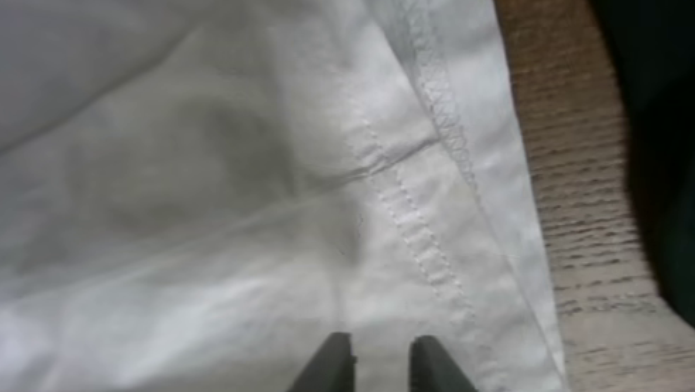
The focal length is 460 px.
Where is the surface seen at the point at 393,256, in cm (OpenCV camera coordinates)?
(1.3, 1.6, 12.3)

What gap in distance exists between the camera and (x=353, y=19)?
10.5 centimetres

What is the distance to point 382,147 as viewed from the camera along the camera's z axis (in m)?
0.114

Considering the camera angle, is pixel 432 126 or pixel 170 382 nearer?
pixel 432 126

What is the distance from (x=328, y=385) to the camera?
70 millimetres

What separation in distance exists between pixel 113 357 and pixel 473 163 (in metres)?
0.115

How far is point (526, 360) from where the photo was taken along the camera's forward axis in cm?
13.1

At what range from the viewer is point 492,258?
12.3cm

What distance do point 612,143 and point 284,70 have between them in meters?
0.083

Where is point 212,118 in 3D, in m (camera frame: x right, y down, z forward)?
(-0.033, -0.019, 0.115)

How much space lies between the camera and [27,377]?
0.139m

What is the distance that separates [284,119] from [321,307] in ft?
0.174

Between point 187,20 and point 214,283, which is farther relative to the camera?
point 214,283

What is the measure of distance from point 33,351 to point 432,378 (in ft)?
0.405

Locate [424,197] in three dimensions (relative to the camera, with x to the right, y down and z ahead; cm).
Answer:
(2.0, 0.0, 11.8)

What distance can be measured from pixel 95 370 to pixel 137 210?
5.1 centimetres

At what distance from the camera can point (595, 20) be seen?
0.330 feet

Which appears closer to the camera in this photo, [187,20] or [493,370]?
[187,20]

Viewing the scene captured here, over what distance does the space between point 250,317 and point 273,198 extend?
3.5 cm

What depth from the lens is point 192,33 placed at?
10.8 centimetres

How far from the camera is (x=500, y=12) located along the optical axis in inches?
4.01
